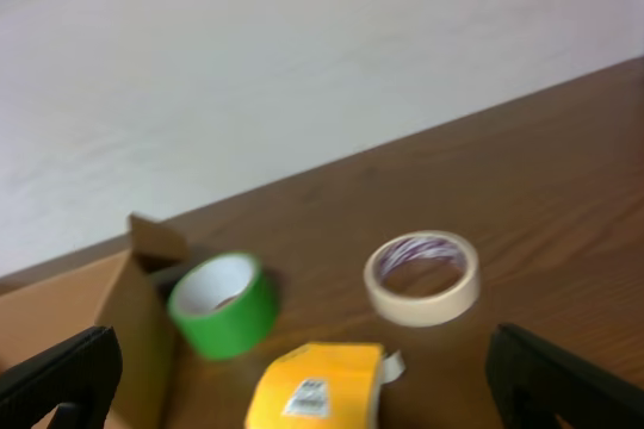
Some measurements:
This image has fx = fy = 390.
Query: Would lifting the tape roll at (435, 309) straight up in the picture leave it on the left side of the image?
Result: No
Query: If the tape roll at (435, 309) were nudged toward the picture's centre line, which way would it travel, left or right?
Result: Left
